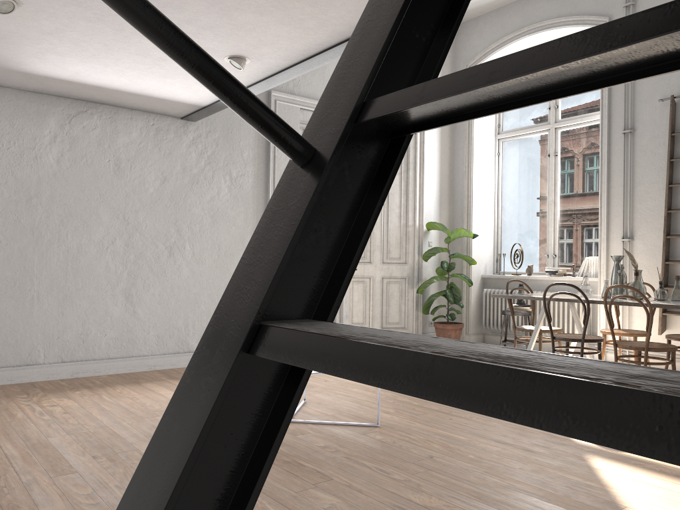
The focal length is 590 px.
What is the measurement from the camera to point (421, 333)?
7.82 m

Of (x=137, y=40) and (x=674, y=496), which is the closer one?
(x=674, y=496)

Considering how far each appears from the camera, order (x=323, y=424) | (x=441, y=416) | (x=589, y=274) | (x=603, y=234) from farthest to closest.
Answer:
(x=589, y=274) → (x=603, y=234) → (x=441, y=416) → (x=323, y=424)

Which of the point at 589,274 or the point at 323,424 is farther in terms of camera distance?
the point at 589,274

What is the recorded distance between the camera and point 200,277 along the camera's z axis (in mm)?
5951

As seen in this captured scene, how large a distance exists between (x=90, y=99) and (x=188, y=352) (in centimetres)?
253

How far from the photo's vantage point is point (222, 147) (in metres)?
6.09

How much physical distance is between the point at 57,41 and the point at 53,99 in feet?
4.65

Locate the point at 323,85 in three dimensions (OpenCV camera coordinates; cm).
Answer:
(-20, -203, 688)

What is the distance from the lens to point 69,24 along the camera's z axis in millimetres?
3577

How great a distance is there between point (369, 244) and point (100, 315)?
353 cm

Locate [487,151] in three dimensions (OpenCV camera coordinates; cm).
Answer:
(204, -150, 815)

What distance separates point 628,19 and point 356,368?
284 mm

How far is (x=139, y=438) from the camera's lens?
3.43 metres

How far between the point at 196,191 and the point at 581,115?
4.75 m

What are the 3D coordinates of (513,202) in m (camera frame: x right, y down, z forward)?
(2.37, -0.78, 8.05)

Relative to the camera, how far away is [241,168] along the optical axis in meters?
6.23

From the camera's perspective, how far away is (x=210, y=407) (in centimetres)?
48

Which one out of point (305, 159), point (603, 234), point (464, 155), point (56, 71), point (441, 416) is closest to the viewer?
point (305, 159)

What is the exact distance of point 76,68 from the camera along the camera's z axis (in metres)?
4.38

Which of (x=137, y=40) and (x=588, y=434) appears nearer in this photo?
(x=588, y=434)

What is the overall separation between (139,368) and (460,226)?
464 centimetres

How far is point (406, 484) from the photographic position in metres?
2.77
